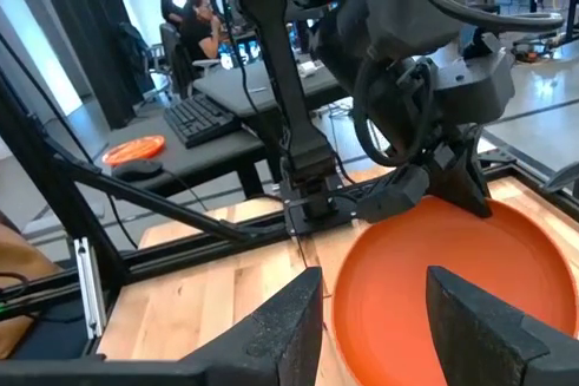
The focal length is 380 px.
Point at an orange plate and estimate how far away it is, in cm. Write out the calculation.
Location: (142, 148)
Opposite edges: (103, 157), (164, 143)
Apparent span = sqrt((164 - 103)^2 + (157 - 143)^2) = 63 px
True span: about 15.6 cm
Depth = focal length * true span / apparent span = 380 * 15.6 / 63 = 94.1 cm
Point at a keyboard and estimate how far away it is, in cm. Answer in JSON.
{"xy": [197, 118], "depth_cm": 107.5}
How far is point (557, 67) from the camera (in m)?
3.876
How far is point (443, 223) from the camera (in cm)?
37.0
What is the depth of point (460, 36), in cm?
26.2
